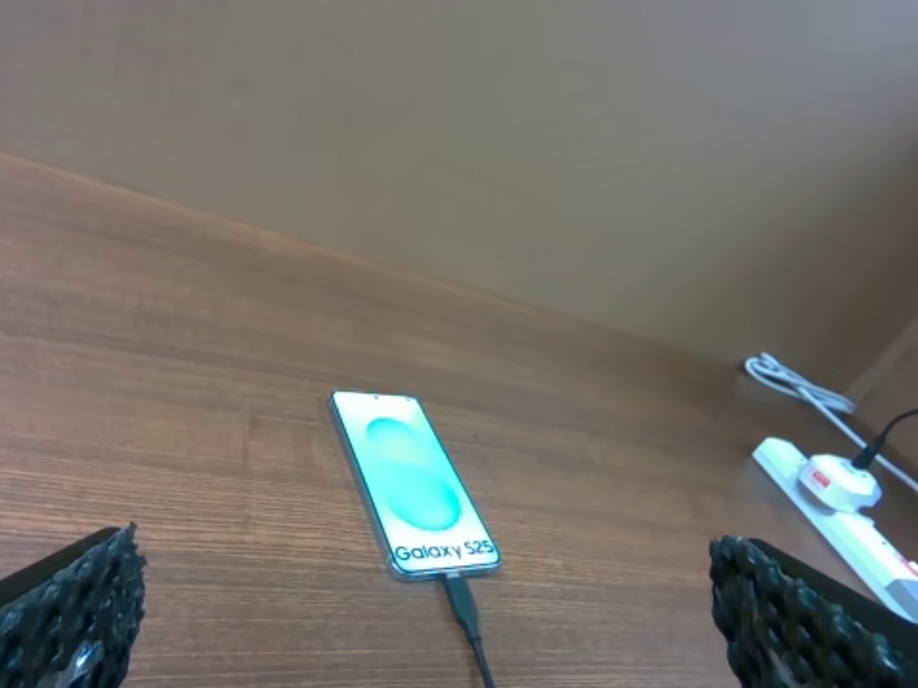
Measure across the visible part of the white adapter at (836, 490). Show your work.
Real size ≈ 4.4 cm
Edges: (828, 505), (851, 465)
Apparent size = √((851 − 828)² + (505 − 465)²) = 46 px
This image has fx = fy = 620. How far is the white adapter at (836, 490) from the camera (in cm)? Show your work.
Depth = focal length × real size / apparent size = 620 × 4.4 / 46 = 59.3 cm
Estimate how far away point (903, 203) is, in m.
0.795
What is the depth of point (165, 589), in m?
0.260
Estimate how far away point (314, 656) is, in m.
0.265
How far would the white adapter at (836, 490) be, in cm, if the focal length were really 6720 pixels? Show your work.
Depth = focal length × real size / apparent size = 6720 × 4.4 / 46 = 642.8 cm
